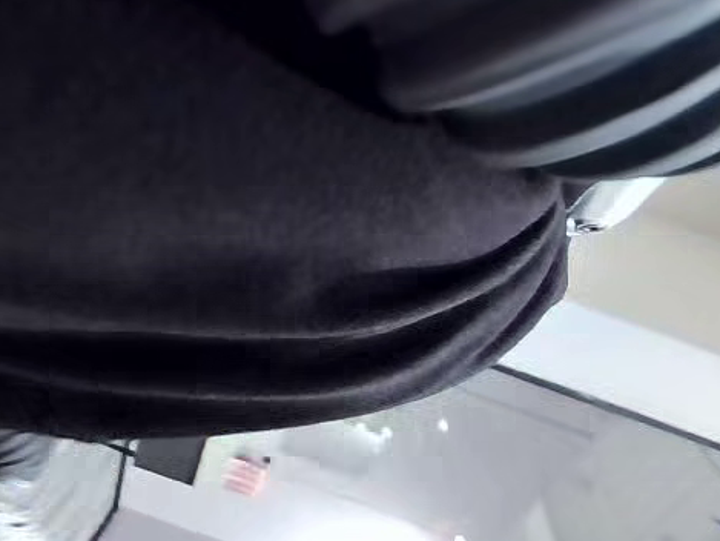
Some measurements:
What's the camera's distance to the spot at x=290, y=200, in centimeters? A rough figure will do. Number only.
7
Between the spot at x=570, y=28 and the spot at x=682, y=166, what's the distance, in centimeters? A rough figure will do. Number only.
4
Please determine whether the spot at x=530, y=229 is closer to the camera than the spot at x=165, y=219. (yes/no)
No
